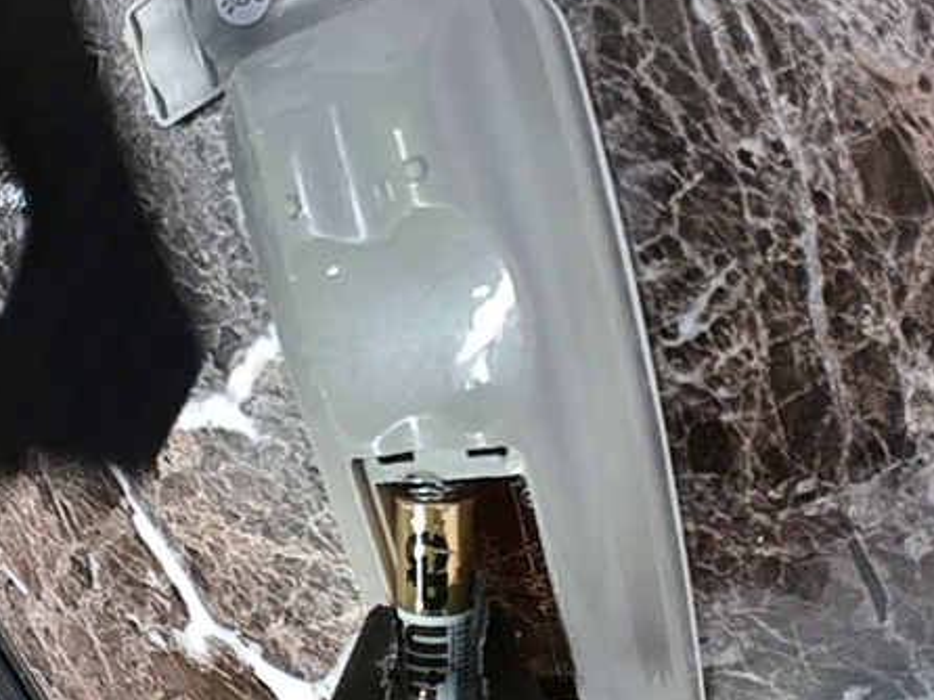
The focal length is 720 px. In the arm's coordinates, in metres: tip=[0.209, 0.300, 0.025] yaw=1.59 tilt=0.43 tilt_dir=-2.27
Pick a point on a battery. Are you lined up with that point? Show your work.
Battery: pixel (436, 514)
Going straight down, the gripper lands at: (435, 633)
Offset right in the picture: about 0.001 m
Offset up in the picture: about 0.023 m
Picture right, in the arm's axes = (cos(yaw), sin(yaw)) = (cos(1.59), sin(1.59)) = (-0.019, 1.000)
Picture up, in the arm's axes = (-sin(yaw), cos(yaw)) = (-1.000, -0.019)
Move = offset right * picture right + offset up * picture up = 0.001 * (-0.019, 1.000) + 0.023 * (-1.000, -0.019) = (-0.023, 0.001) m
New position = tip + move = (0.209, 0.300) + (-0.023, 0.001) = (0.186, 0.301) m
Distance to move = sqrt((-0.023)^2 + 0.001^2) = 0.023 m
Lined up (within 0.02 m)? 0.023 >= 0.02, so no
